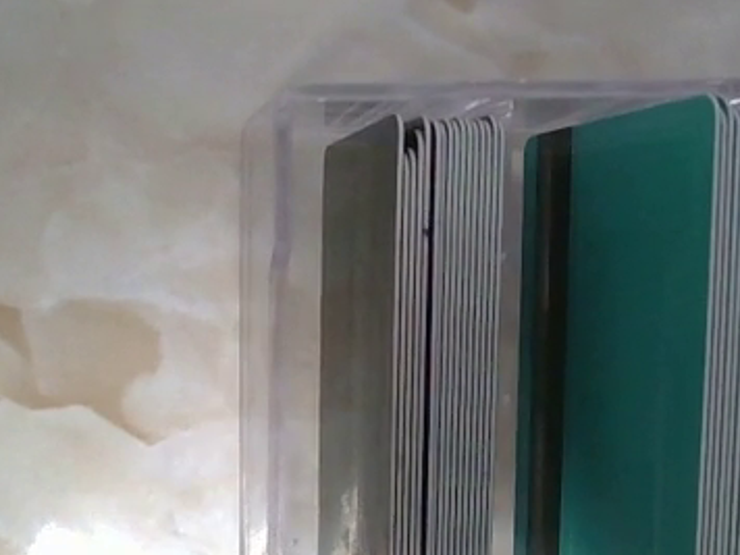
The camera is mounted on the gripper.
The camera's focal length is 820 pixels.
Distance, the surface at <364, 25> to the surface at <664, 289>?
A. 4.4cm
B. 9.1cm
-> B.
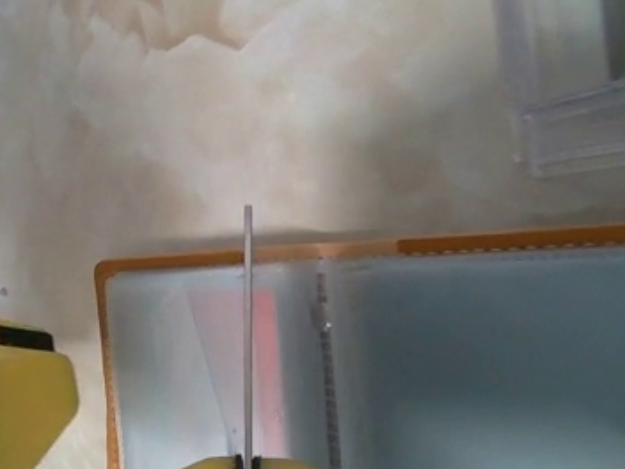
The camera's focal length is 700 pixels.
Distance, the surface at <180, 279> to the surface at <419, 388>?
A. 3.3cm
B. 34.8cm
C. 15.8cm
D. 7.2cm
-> D.
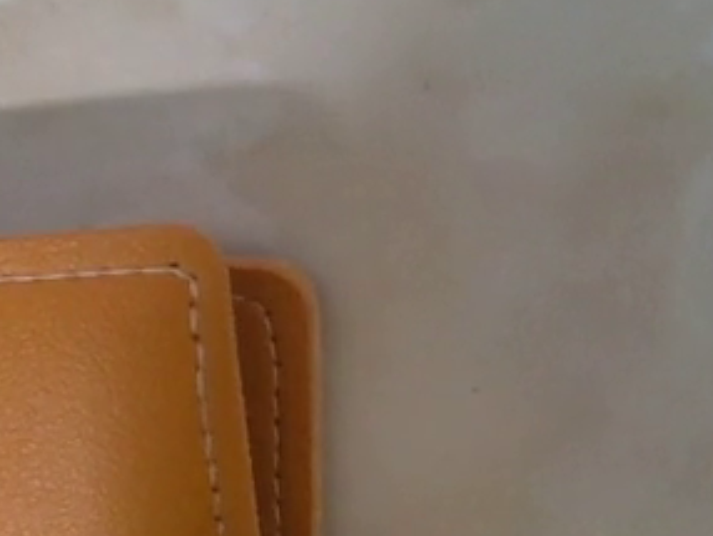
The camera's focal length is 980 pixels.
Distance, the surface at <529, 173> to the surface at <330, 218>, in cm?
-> 1.8cm
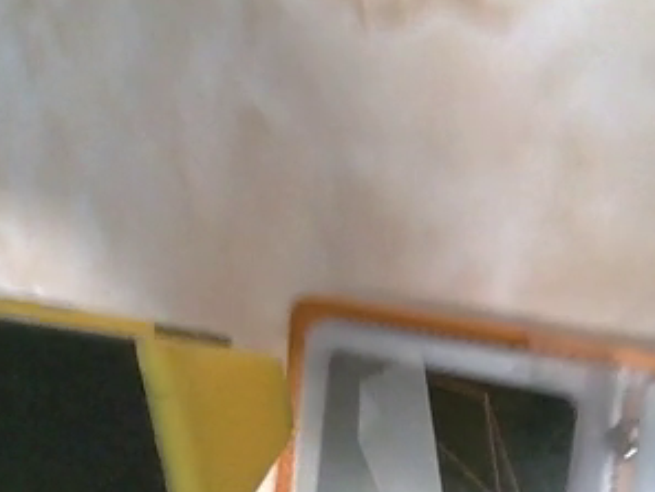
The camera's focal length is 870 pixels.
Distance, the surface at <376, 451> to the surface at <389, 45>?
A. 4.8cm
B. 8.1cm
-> B.
